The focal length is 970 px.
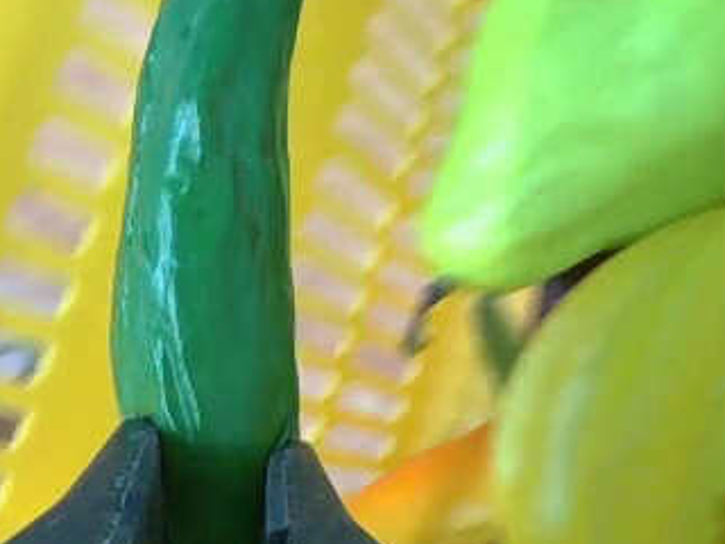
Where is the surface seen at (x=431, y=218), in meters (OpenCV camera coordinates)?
(0.015, -0.011, 0.220)

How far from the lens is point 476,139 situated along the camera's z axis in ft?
0.706

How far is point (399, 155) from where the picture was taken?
31.1cm

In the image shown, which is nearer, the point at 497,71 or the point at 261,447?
the point at 261,447

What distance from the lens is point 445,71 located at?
321 mm

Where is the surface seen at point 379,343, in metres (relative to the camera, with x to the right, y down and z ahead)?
(0.005, 0.024, 0.319)

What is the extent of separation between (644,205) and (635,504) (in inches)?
2.39

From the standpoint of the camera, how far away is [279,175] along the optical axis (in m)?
0.141

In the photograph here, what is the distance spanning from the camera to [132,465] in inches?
4.73

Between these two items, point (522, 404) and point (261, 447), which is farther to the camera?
point (522, 404)

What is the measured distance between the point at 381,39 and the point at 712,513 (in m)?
0.166

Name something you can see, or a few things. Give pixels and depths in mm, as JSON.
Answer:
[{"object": "cucumber", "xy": [216, 205], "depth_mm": 136}]

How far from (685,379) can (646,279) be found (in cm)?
2.2

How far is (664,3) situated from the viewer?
19.8 cm

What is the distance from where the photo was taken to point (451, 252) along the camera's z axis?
0.216 meters

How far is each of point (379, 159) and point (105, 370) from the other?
4.66 inches

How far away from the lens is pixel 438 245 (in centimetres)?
21.8

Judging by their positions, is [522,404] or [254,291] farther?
[522,404]
